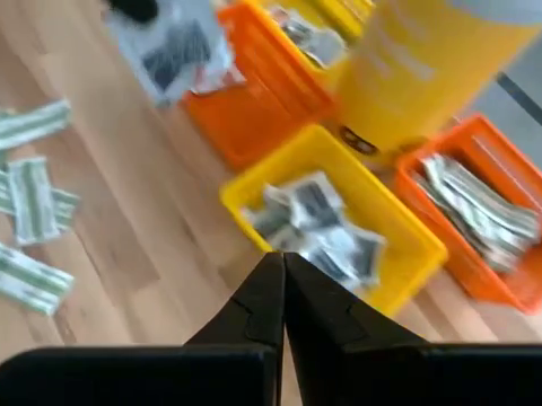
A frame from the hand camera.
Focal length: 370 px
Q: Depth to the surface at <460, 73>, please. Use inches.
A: Around 9.7 inches.
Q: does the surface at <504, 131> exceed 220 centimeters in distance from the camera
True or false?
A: False.
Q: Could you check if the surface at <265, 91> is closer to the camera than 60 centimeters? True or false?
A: True.
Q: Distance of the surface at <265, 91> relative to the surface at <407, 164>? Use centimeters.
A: Around 16.6 centimeters.
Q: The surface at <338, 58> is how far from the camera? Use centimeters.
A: Around 42.4 centimeters.
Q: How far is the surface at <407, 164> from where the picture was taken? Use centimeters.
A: Around 32.5 centimeters.
